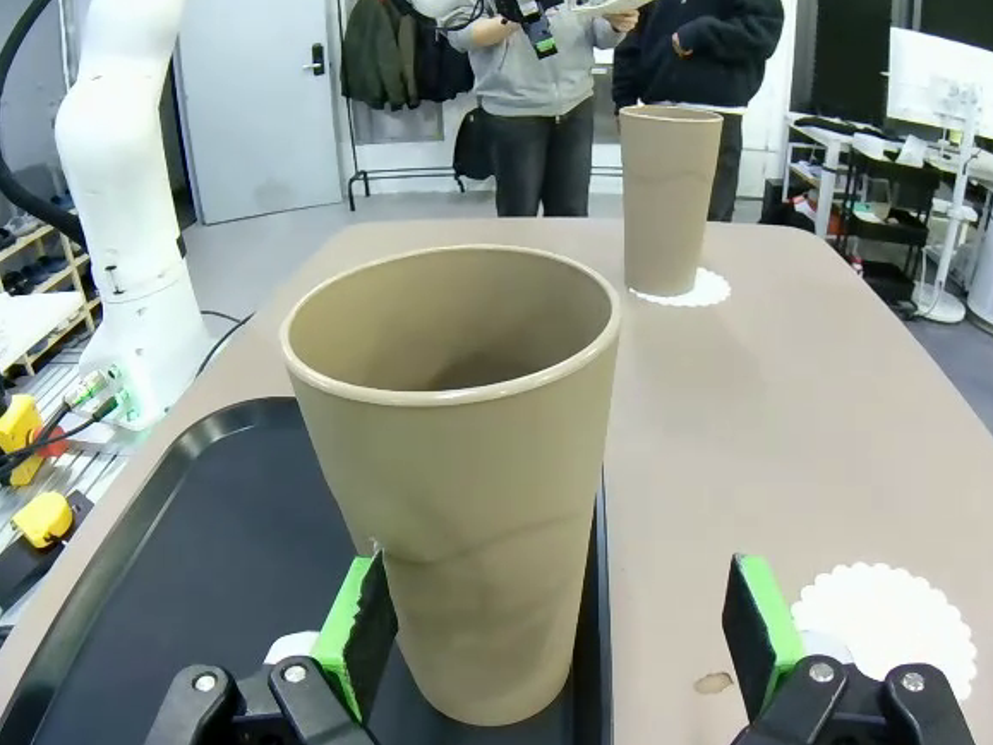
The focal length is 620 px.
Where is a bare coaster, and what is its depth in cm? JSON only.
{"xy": [885, 623], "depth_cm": 24.6}
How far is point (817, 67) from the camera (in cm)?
327.2
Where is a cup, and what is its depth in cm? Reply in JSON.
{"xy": [453, 481], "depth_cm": 13.1}
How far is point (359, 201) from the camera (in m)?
3.996
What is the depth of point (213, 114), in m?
3.489
